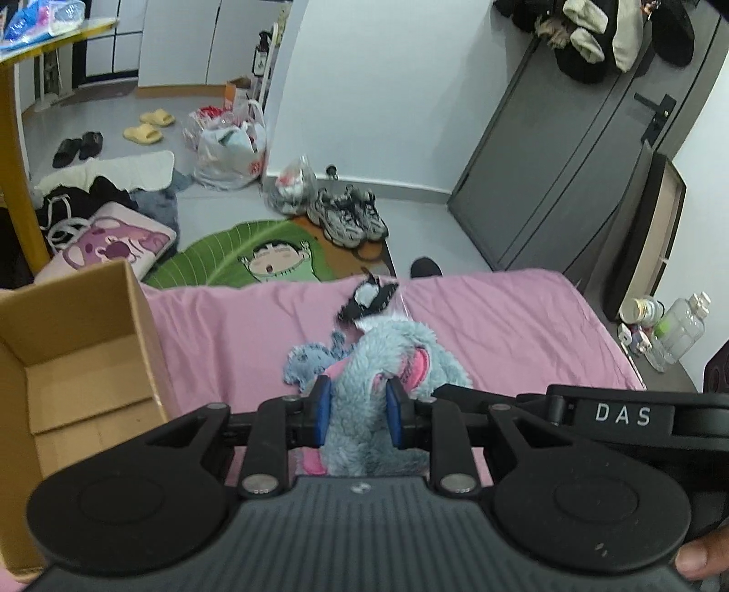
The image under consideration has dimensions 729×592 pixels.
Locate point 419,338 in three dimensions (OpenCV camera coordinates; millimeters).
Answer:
(29, 16, 158)

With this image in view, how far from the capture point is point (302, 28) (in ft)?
2.545

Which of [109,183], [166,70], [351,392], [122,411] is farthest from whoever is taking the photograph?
[166,70]

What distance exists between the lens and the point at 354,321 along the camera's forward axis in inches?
13.56

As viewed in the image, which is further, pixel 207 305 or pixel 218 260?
pixel 218 260

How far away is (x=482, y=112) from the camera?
1206 millimetres

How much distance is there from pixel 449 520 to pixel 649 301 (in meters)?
0.934

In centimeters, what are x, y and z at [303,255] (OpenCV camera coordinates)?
(-17.6, -15.6, 105.1)

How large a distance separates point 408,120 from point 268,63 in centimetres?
60.2

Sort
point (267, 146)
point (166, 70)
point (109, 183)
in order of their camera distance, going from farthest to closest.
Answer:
point (166, 70)
point (267, 146)
point (109, 183)

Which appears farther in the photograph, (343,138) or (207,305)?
(343,138)

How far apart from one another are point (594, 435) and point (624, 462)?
0.045 metres

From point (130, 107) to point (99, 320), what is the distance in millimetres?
2036

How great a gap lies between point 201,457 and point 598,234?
47.91 inches

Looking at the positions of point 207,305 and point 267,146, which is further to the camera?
point 267,146

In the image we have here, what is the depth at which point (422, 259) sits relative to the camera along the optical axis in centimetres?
116.9

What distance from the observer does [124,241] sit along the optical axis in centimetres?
74.6

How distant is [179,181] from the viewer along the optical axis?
3.611 feet

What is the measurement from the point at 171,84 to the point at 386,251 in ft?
5.934

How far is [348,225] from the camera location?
1.100m

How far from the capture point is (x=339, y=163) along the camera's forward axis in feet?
4.118

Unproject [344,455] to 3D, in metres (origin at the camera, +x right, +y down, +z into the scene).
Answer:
(-0.007, 0.068, 0.144)

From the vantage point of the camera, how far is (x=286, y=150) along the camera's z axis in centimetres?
112.9
